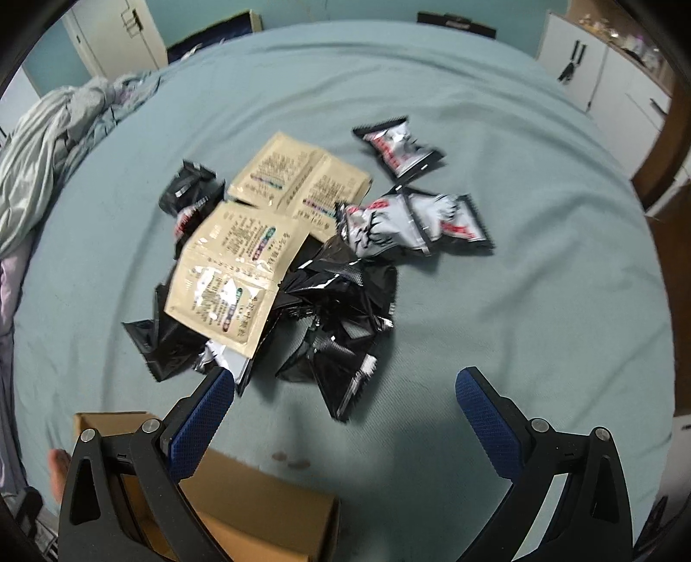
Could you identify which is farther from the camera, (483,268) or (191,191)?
(191,191)

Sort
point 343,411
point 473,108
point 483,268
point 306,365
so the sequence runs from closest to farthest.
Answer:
point 343,411, point 306,365, point 483,268, point 473,108

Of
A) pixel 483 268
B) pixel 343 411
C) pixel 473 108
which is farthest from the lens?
pixel 473 108

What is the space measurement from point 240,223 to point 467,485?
225 mm

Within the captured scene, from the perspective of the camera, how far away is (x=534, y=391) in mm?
138

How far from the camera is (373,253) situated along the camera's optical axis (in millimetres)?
162

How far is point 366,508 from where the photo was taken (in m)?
0.13

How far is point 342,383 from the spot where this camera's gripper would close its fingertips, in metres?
0.01

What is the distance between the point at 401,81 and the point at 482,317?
316 mm

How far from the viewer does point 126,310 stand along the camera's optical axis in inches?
7.29

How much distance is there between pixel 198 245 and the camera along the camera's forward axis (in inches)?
6.06

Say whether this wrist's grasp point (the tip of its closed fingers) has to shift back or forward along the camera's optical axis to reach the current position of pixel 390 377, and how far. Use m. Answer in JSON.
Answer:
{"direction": "forward", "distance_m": 0.024}

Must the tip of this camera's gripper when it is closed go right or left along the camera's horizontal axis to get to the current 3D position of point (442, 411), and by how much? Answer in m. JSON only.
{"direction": "right", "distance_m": 0.058}

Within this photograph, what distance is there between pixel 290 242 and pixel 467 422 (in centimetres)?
15.9

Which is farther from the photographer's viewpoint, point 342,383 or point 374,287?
point 374,287

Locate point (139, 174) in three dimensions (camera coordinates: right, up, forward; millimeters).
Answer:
(-281, 163, 255)

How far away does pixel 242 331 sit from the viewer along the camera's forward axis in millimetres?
144

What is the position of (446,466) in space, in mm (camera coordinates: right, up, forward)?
(63, -106, 130)

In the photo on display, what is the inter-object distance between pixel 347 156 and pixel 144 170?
0.28 metres

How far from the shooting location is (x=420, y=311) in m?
0.17

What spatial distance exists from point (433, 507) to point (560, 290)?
0.18m

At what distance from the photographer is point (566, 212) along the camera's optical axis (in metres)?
0.18

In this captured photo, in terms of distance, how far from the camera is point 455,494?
4.80 inches

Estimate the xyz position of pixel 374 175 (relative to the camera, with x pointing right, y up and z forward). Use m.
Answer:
(0.024, 0.098, 0.205)

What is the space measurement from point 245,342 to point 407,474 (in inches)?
4.91

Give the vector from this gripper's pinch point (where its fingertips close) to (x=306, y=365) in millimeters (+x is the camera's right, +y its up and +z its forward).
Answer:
(-23, -5, 20)

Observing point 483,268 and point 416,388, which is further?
point 483,268
